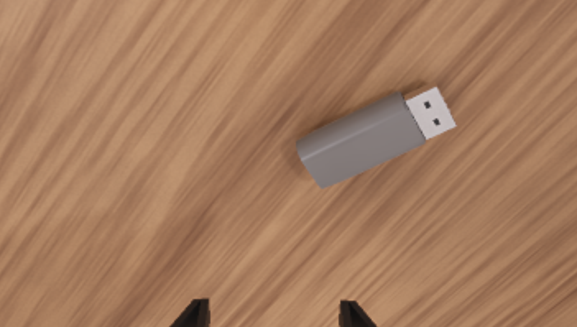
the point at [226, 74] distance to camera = 161 mm.
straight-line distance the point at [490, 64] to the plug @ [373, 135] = 36 mm.
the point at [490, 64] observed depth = 164 mm.
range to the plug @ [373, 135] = 165 mm.
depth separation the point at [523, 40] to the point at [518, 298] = 61 mm.
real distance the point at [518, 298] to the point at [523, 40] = 98 mm.
